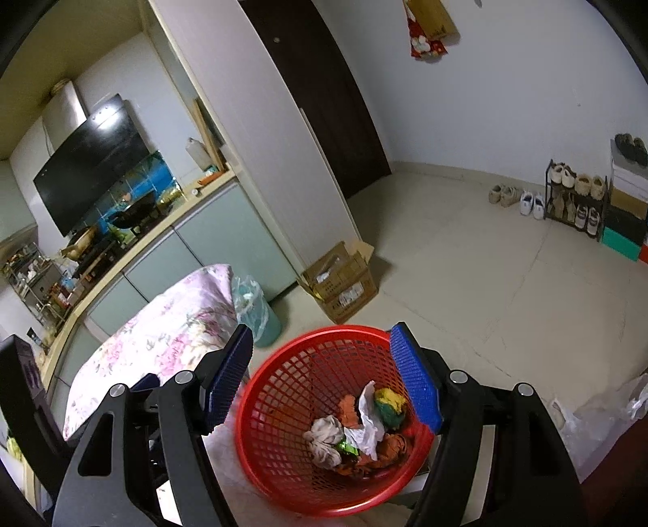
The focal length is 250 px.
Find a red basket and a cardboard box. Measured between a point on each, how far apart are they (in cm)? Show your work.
Red basket: pixel (300, 385), depth ≈ 29.6 cm
Cardboard box: pixel (338, 280), depth ≈ 104.3 cm
Gap in the image plane ≈ 13.6 cm
Depth gap = 104.3 − 29.6 = 74.7 cm
Distance = √(gap in the image plane² + depth gap²) = √(13.6² + 74.7²) = 75.9 cm
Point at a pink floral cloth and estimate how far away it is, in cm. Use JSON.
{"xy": [187, 322], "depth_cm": 38.7}
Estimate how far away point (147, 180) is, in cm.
127.1
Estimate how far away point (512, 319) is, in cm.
75.7
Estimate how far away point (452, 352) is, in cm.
80.2
